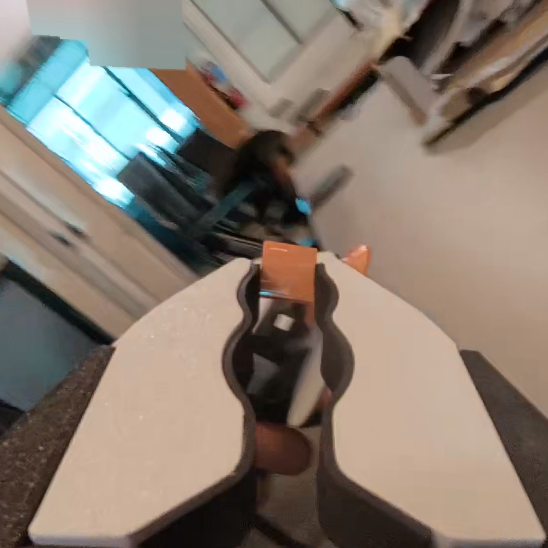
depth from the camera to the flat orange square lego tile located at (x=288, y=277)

5.7 inches

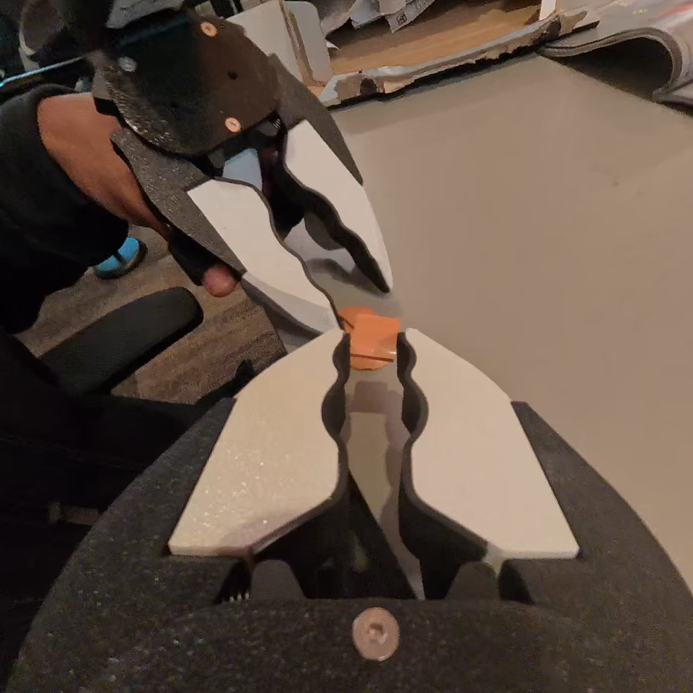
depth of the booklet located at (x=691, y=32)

9.6 inches

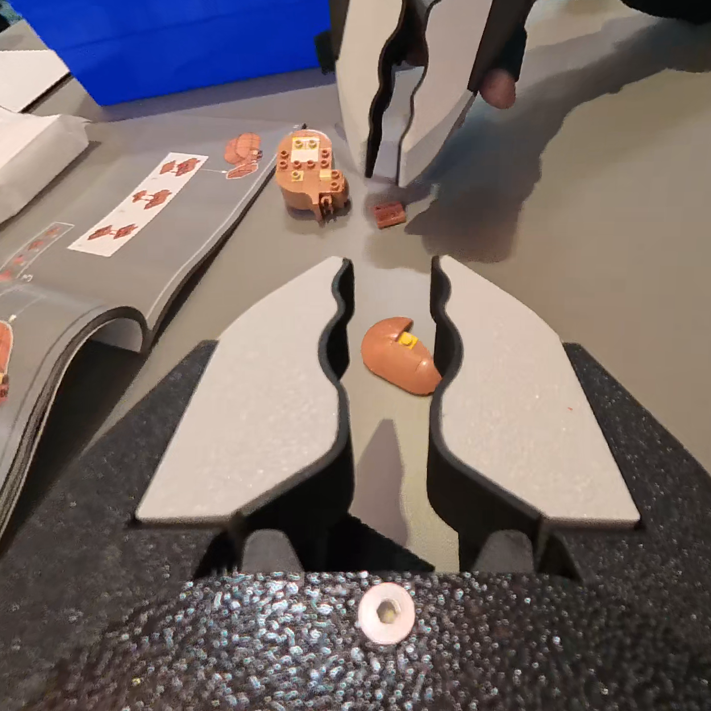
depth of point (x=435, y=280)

4.5 inches

